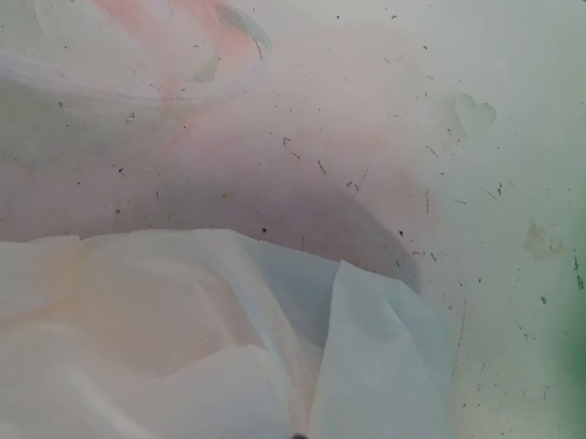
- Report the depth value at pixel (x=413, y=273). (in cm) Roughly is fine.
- Close to 31cm.
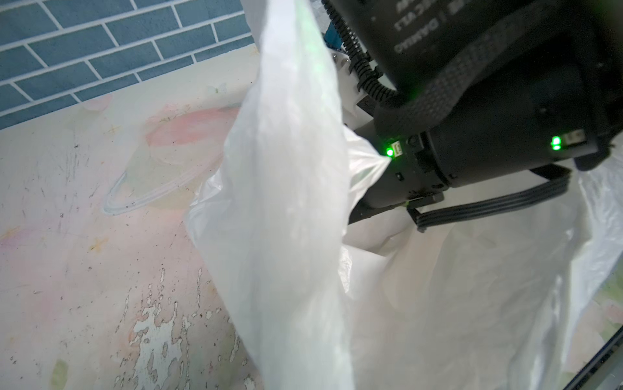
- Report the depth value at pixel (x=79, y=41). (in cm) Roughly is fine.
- Close to 40cm.
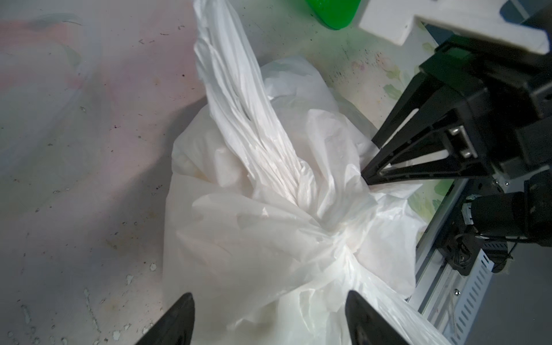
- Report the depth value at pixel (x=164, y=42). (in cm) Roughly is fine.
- Close to 25cm.
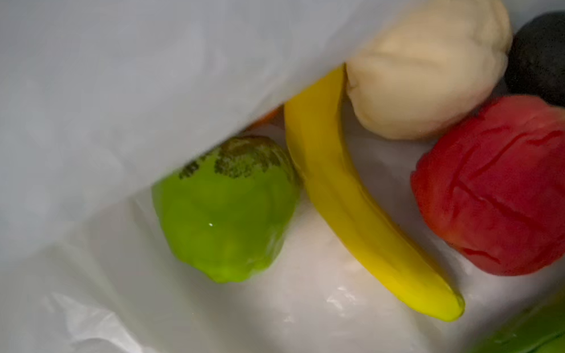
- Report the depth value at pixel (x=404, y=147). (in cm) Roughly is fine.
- Close to 23cm.
